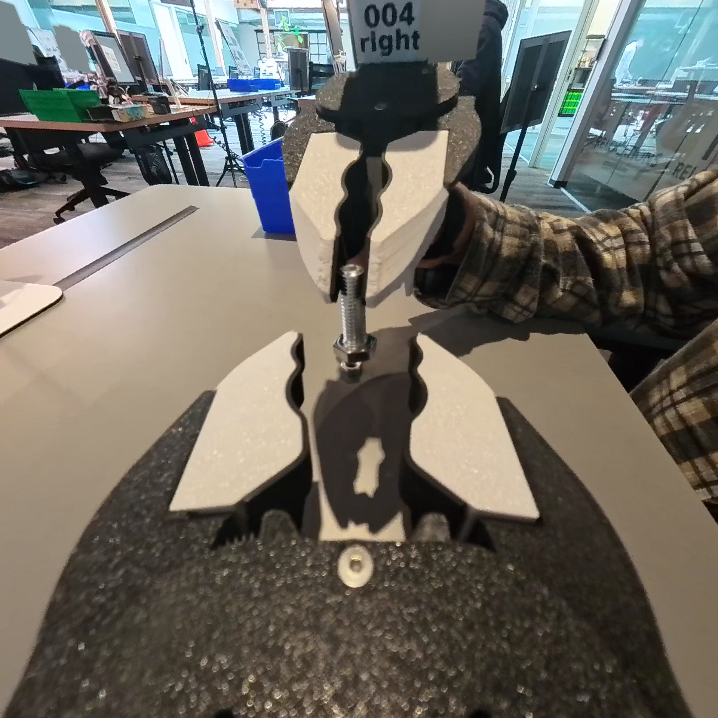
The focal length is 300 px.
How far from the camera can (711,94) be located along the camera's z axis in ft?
7.67

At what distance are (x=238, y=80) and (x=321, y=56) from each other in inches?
84.80

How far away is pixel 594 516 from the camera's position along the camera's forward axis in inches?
2.42

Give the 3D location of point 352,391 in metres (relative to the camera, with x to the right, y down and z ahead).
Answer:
(-0.005, 0.026, 0.246)

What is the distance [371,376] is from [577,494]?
19.7cm

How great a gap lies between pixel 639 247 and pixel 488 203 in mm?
160

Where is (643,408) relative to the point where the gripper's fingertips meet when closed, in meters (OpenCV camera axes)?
(0.260, 0.055, 0.131)

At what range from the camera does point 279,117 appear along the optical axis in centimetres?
445.8

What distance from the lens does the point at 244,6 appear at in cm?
477.3

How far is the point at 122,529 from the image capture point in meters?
0.06

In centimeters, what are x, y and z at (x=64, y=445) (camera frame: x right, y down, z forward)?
(-20.2, 5.9, 20.6)

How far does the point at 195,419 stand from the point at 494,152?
7.086 feet

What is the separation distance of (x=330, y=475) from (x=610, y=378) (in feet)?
0.83

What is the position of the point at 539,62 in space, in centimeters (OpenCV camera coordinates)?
(75.0, -123.0, 125.0)

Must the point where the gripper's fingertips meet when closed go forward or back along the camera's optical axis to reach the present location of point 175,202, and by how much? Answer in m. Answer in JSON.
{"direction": "forward", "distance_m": 0.450}

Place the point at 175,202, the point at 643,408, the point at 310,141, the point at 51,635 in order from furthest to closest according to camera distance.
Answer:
1. the point at 175,202
2. the point at 643,408
3. the point at 310,141
4. the point at 51,635

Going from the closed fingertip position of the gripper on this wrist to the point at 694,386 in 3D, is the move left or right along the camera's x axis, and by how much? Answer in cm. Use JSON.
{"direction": "right", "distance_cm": 26.5}

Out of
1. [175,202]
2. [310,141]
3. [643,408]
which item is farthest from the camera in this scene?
[175,202]

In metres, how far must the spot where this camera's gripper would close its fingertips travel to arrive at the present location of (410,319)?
0.19

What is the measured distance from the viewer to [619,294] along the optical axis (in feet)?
0.96

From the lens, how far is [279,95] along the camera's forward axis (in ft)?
12.26

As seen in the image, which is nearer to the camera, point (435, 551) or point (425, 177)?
point (435, 551)

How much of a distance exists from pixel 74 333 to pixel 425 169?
1.163 ft

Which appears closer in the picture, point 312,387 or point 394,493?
point 394,493

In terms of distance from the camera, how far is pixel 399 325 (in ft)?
1.02

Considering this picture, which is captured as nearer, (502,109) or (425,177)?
(425,177)

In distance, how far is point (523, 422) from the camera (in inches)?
3.28
